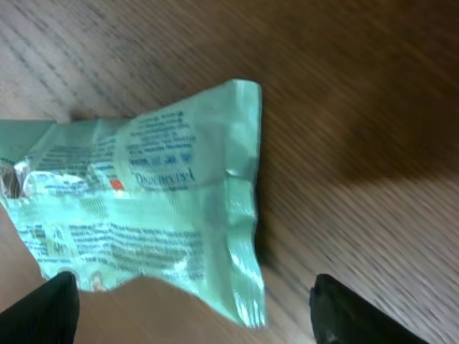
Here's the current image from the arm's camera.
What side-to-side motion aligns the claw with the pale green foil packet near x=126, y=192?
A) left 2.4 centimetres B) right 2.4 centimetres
A
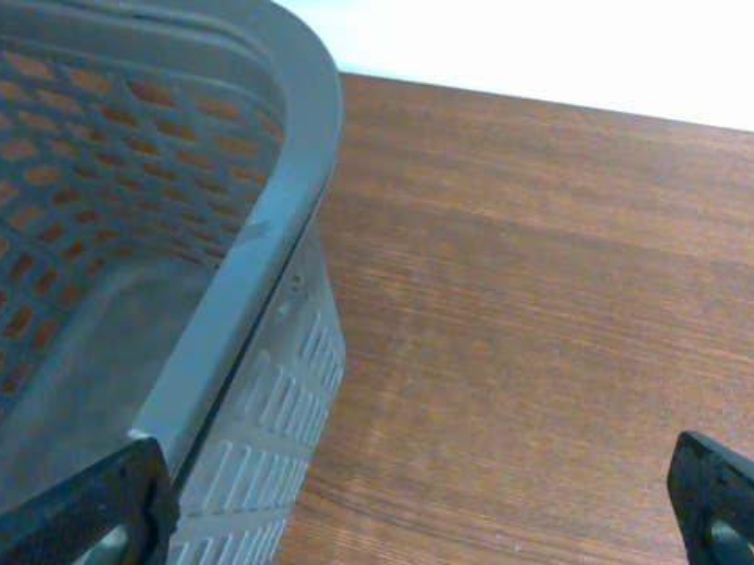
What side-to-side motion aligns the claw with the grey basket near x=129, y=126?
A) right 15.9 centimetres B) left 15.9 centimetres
B
